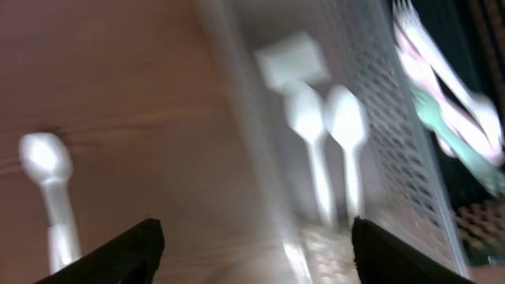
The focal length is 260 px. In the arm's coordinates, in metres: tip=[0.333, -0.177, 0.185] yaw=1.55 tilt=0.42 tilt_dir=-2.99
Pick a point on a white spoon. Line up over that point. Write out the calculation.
White spoon: at (346, 117)
Spot straight below the gripper: (266, 164)
Offset right in the picture ≈ 0.088 m
Offset up in the picture ≈ 0.053 m
Picture right, in the arm's axes = (cos(yaw), sin(yaw)) = (cos(1.55), sin(1.55)) = (0.021, 1.000)
Picture up, in the arm's axes = (-sin(yaw), cos(yaw)) = (-1.000, 0.021)
Move = offset right × picture right + offset up × picture up = 0.088 × (0.021, 1.000) + 0.053 × (-1.000, 0.021) = (-0.051, 0.089) m
Goal = tip + move = (0.333, -0.177) + (-0.051, 0.089) = (0.282, -0.088) m
Distance to move = √((-0.051)² + 0.089²) = 0.103 m
Already lined up (within 0.02 m)? 0.103 ≥ 0.02, so no
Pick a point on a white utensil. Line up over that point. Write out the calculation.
White utensil: at (479, 106)
Spot straight below the gripper: (266, 164)
Offset right in the picture ≈ 0.214 m
Offset up in the picture ≈ 0.065 m
Picture right, in the arm's axes = (cos(yaw), sin(yaw)) = (cos(1.55), sin(1.55)) = (0.021, 1.000)
Picture up, in the arm's axes = (-sin(yaw), cos(yaw)) = (-1.000, 0.021)
Move = offset right × picture right + offset up × picture up = 0.214 × (0.021, 1.000) + 0.065 × (-1.000, 0.021) = (-0.061, 0.215) m
Goal = tip + move = (0.333, -0.177) + (-0.061, 0.215) = (0.272, 0.038) m
Distance to move = √((-0.061)² + 0.215²) = 0.223 m
Already lined up (within 0.02 m)? 0.223 ≥ 0.02, so no
